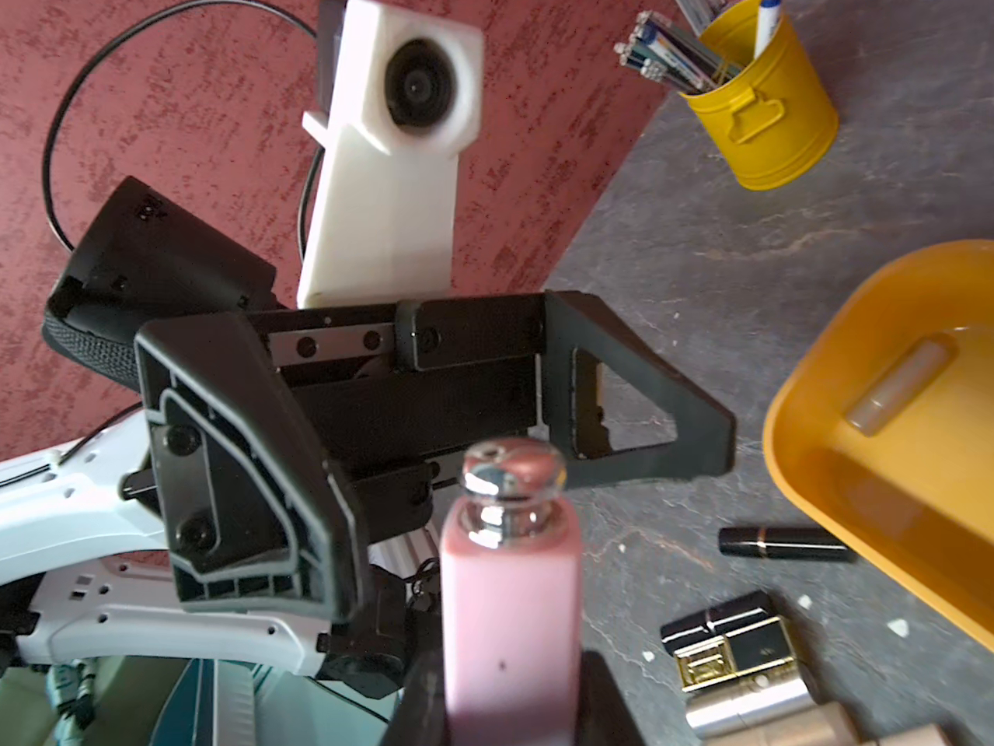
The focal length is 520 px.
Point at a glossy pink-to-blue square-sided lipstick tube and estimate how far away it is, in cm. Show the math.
Pixel: (510, 538)
Edge pixels: (444, 651), (580, 651)
Span in pixels = 580 - 444 = 136 px
Real span ~ 1.9 cm
Distance from the camera = focal length * real span / span in pixels = 520 * 1.9 / 136 = 7.3 cm
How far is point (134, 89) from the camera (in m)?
0.513
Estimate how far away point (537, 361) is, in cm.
20.8
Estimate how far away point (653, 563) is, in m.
0.414
